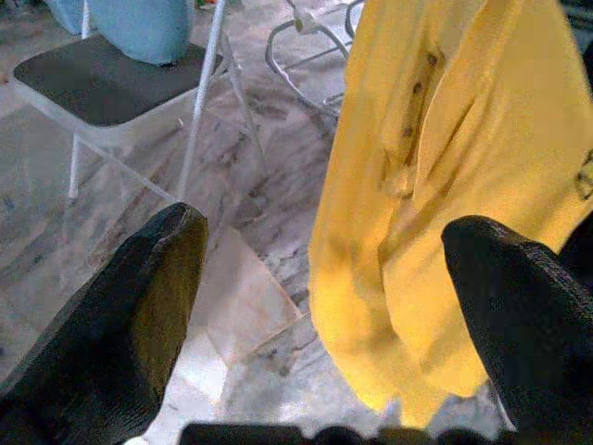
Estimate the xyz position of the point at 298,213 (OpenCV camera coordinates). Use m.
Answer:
(0.009, -0.012, 1.077)

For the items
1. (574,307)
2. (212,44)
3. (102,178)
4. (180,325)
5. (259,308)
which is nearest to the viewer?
(574,307)

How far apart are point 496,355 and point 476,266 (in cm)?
1.9

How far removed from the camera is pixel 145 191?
111.0 cm

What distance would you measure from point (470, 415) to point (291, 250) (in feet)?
1.758

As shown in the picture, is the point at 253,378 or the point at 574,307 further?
the point at 253,378

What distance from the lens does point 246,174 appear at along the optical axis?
1167mm

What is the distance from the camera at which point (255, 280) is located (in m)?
0.941

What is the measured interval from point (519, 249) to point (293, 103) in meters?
1.403

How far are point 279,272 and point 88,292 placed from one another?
0.904m

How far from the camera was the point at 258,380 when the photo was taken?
80.3cm

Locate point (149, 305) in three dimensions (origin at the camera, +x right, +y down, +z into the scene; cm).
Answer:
(-2.5, 1.5, 6.5)

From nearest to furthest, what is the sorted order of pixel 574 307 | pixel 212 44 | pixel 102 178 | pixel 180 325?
pixel 574 307, pixel 180 325, pixel 212 44, pixel 102 178

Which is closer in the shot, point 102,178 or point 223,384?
point 223,384

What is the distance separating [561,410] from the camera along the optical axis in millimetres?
62

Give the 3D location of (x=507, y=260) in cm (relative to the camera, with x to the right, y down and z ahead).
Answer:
(4.2, 0.9, 7.5)

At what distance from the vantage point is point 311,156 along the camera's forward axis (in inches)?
48.46

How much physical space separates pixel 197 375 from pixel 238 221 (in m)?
0.412

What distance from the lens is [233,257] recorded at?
98.1cm

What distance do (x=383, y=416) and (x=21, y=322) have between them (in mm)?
821

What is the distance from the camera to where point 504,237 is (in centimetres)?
8.1

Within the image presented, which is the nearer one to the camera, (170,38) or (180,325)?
(180,325)

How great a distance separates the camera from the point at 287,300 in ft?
2.987
